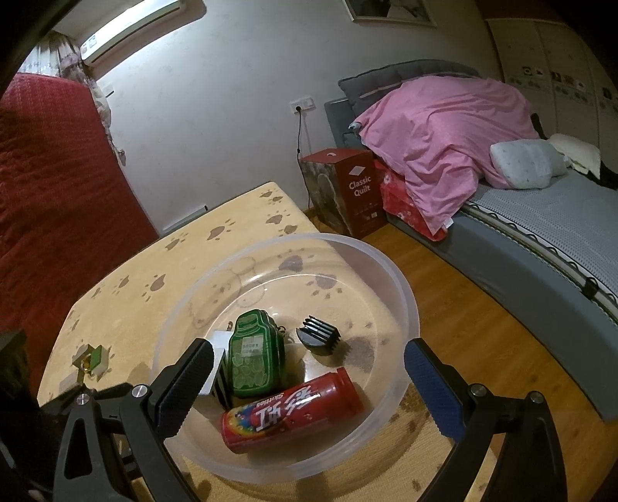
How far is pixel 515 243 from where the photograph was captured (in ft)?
2.123

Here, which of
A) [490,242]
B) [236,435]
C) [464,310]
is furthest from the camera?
[464,310]

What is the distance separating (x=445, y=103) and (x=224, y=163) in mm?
1454

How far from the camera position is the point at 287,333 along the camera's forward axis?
8.03 inches

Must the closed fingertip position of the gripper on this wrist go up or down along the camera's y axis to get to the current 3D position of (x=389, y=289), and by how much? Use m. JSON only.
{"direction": "up", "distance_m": 0.023}

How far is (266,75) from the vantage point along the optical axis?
1.243 m

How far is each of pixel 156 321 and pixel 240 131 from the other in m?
1.591

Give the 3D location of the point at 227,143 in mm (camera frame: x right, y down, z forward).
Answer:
(-585, -913, 1439)

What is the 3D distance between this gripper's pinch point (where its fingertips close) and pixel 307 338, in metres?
0.041

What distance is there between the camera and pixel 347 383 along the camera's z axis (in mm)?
125

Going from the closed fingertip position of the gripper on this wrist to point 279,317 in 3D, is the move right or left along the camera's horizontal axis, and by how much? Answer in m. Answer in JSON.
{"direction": "left", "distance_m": 0.030}

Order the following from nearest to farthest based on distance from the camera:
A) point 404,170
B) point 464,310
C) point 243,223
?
point 243,223, point 464,310, point 404,170

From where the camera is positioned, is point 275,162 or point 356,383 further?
point 275,162

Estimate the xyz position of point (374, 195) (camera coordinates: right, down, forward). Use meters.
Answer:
(0.396, -0.476, 1.382)

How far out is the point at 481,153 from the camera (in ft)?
2.457

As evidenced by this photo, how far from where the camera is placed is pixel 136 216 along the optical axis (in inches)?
50.58

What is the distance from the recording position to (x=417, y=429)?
114mm

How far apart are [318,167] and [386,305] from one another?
1366 millimetres

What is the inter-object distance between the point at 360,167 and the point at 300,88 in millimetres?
826

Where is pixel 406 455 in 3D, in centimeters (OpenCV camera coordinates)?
(5.8, 10.9, 10.3)

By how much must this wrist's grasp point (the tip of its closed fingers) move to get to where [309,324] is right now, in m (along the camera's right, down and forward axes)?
(-0.002, 0.002, 0.046)

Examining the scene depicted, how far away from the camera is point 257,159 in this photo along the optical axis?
156.9cm

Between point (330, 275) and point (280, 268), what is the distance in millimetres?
66

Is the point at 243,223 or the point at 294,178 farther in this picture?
the point at 294,178

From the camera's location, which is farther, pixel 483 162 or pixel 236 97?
pixel 236 97

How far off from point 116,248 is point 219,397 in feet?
4.103

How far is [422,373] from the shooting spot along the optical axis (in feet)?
0.292
